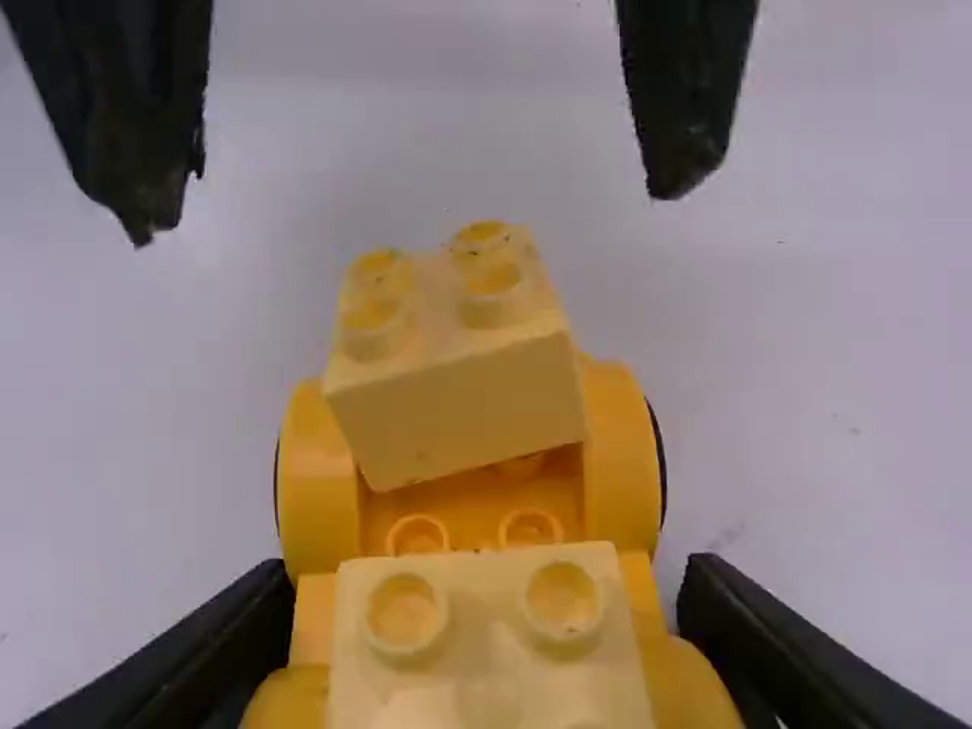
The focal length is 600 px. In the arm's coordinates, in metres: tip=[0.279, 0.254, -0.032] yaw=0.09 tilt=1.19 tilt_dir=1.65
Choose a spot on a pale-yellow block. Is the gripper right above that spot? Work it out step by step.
Pale-yellow block: pixel (457, 381)
Spot straight below the gripper: (492, 590)
Error right in the picture: about -0.005 m
Error up in the picture: about 0.011 m
Picture right, in the arm's axes = (cos(yaw), sin(yaw)) = (cos(0.09), sin(0.09)) = (0.996, 0.090)
Picture up, in the arm's axes = (-sin(yaw), cos(yaw)) = (-0.090, 0.996)
Move = error right * picture right + error up * picture up = -0.005 * (0.996, 0.090) + 0.011 * (-0.090, 0.996) = (-0.006, 0.011) m
Target = tip + move = (0.279, 0.254) + (-0.006, 0.011) = (0.273, 0.265) m
Distance to move = sqrt((-0.006)^2 + 0.011^2) = 0.013 m
Lined up (within 0.02 m)? 0.013 < 0.02, so yes
